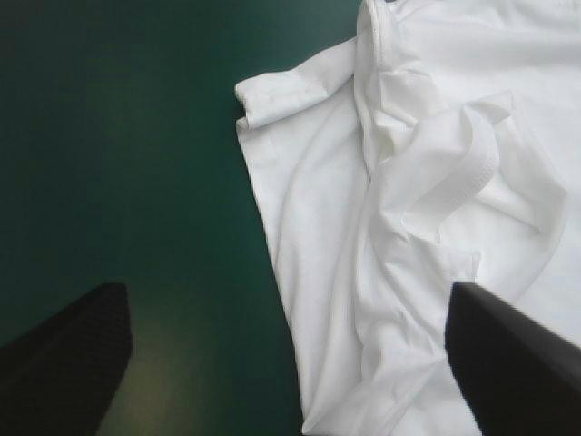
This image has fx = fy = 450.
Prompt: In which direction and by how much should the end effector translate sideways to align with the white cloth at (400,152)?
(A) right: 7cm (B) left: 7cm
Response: (A) right: 7cm

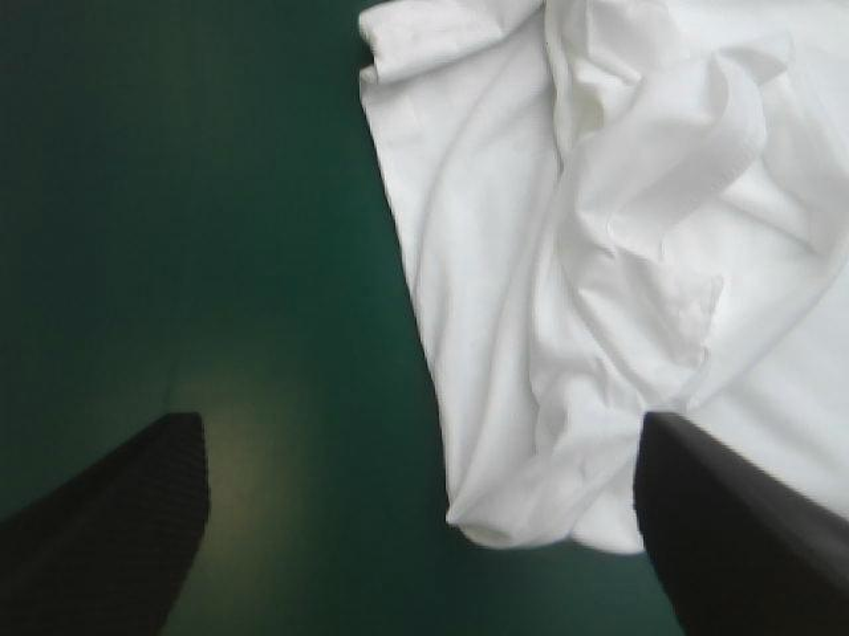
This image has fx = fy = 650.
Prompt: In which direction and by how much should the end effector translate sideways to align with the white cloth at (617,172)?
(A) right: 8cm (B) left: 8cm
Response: (A) right: 8cm

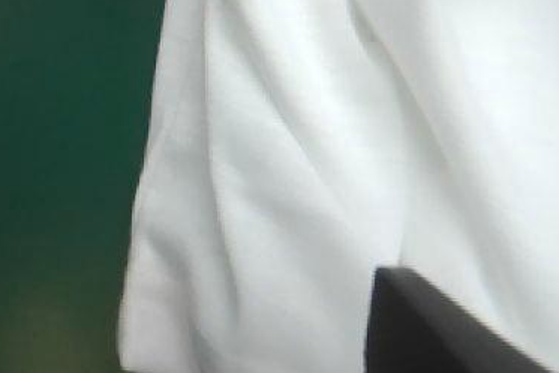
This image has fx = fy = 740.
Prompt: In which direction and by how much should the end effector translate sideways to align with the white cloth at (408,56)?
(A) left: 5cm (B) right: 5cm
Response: (B) right: 5cm

